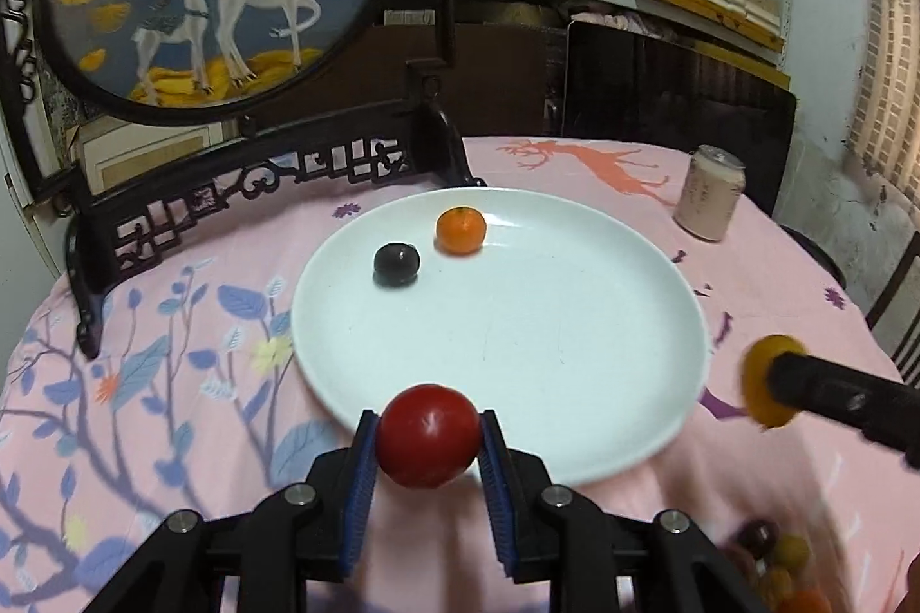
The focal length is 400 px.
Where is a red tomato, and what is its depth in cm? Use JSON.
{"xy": [428, 434], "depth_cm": 10.3}
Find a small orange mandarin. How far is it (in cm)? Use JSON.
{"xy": [460, 230], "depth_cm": 28.3}
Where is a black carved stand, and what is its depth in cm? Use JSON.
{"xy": [201, 15], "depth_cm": 19.3}
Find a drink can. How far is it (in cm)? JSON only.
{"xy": [708, 192], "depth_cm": 30.3}
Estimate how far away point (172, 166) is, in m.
0.26
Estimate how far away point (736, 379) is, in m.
0.21
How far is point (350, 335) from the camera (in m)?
0.23
